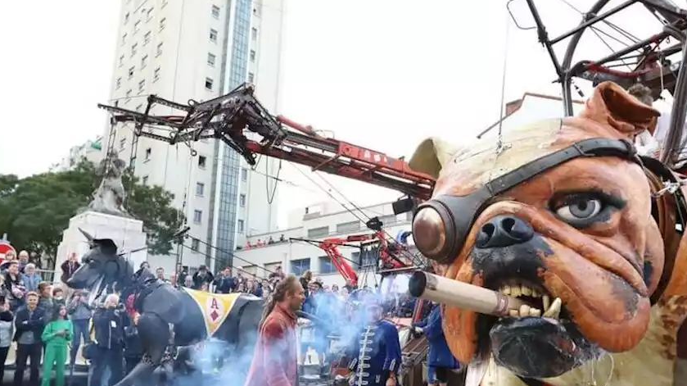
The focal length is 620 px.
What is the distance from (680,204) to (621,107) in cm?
52

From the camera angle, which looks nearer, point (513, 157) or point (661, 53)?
point (513, 157)

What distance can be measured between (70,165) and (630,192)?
135 feet

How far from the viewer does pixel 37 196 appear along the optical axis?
1128 inches

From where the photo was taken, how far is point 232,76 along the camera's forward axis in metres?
44.7

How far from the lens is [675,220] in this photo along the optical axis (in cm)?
237

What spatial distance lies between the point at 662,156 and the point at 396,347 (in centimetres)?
431

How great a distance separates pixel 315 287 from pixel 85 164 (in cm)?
2543

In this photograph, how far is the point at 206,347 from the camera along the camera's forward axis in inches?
394

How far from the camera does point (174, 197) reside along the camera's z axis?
37.1 metres

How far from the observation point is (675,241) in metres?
2.32

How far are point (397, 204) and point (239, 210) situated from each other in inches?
1559

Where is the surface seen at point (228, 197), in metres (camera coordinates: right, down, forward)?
(-7.91, 0.34, 42.67)

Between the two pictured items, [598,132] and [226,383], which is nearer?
[598,132]

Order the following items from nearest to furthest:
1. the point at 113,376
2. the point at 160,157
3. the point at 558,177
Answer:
the point at 558,177
the point at 113,376
the point at 160,157

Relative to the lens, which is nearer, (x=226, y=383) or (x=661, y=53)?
(x=661, y=53)

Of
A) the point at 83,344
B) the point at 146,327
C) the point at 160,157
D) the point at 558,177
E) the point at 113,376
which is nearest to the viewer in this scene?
the point at 558,177

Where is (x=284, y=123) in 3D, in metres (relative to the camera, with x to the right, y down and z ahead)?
(-0.96, -1.13, 10.07)

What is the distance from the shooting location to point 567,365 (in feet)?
5.54

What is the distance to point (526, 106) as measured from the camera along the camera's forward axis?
4.04 metres

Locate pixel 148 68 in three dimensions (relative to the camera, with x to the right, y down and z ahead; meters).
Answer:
(-14.77, -9.42, 46.80)

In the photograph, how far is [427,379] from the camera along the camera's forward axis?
26.4 ft

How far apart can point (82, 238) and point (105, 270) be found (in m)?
6.47
